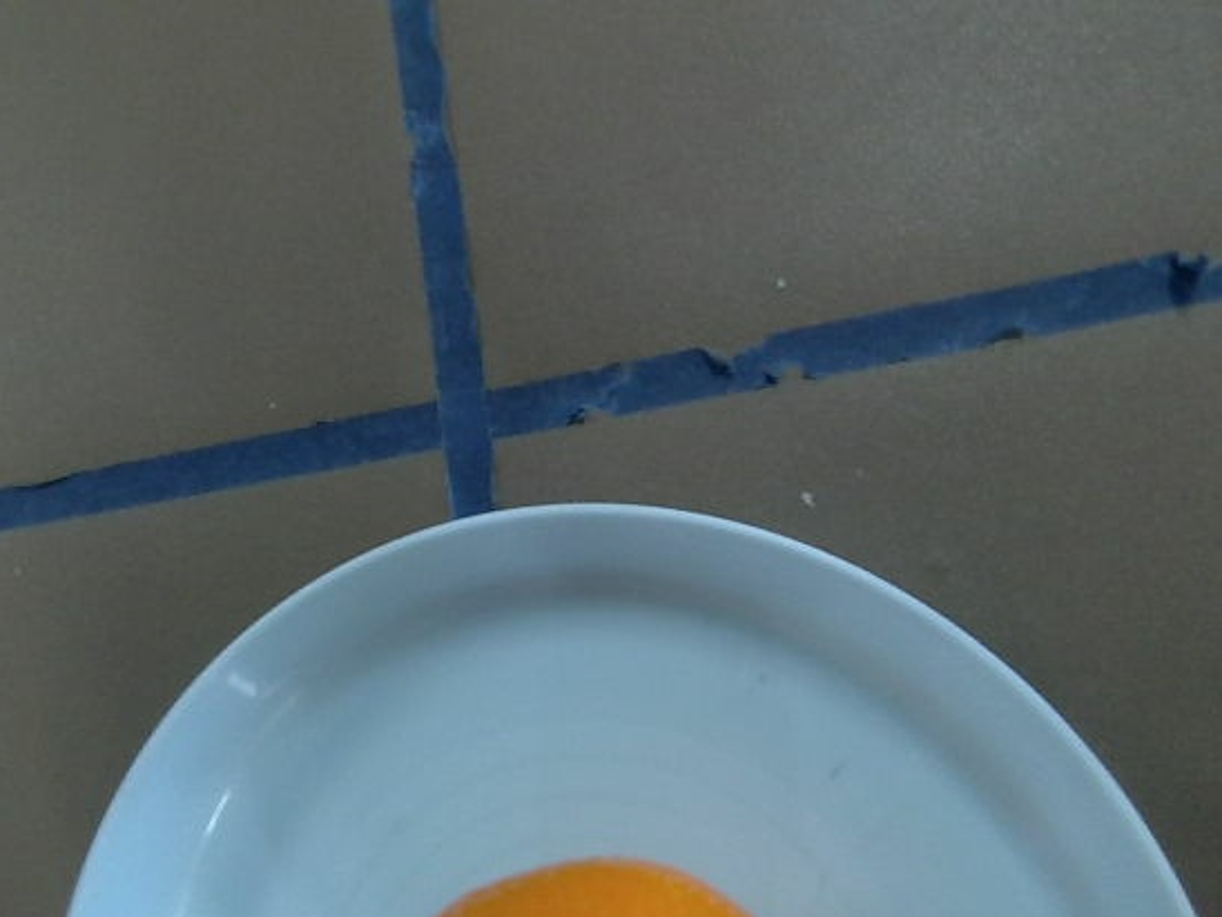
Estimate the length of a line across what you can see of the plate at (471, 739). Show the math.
Real size ≈ 16.3 cm
Opposite edges: (121, 787), (1116, 787)
Apparent size = 1116 - 121 = 995 px
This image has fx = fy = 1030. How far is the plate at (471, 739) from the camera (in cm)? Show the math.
Distance = focal length · real size / apparent size = 1030 · 16.3 / 995 = 16.9 cm
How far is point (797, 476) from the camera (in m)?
0.182
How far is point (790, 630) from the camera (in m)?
0.169
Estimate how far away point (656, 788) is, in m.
0.177
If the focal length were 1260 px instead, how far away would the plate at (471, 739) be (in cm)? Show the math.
Distance = focal length · real size / apparent size = 1260 · 16.3 / 995 = 20.6 cm
